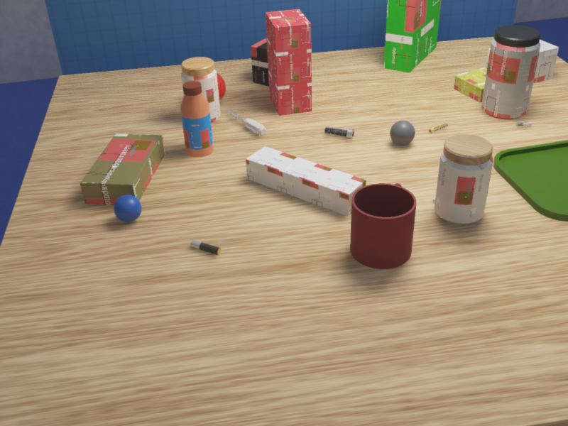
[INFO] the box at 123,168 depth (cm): 99.3
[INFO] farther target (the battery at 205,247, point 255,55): point 255,55
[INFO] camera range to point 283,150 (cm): 110.4
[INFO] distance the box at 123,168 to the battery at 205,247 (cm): 22.1
